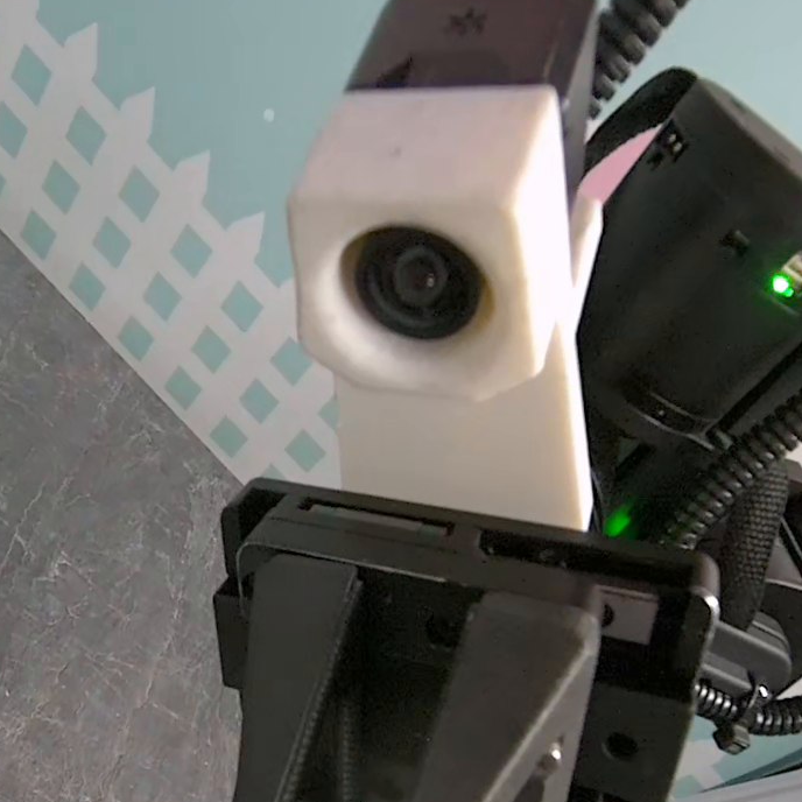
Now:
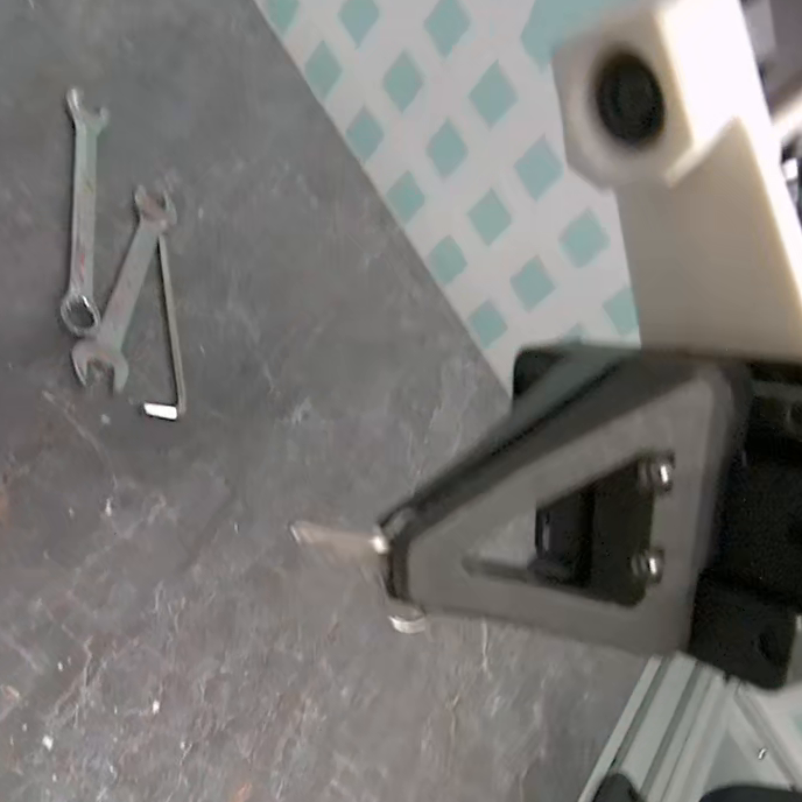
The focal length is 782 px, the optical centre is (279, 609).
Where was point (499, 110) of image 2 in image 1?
[199, 263]
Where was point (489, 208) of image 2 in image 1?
[208, 342]
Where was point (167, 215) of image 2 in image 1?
out of view
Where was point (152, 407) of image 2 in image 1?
out of view
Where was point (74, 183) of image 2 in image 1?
out of view
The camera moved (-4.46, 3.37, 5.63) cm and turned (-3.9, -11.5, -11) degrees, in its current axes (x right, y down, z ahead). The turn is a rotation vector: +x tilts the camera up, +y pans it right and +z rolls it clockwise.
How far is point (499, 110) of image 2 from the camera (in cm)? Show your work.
In image 1: (199, 263)
Lens distortion: small, but non-square pixels can throw off triangulation
Depth by eye ≈ 58.9 cm
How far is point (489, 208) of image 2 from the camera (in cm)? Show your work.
In image 1: (208, 342)
Lens distortion: small, but non-square pixels can throw off triangulation
Depth by eye ≈ 62.6 cm
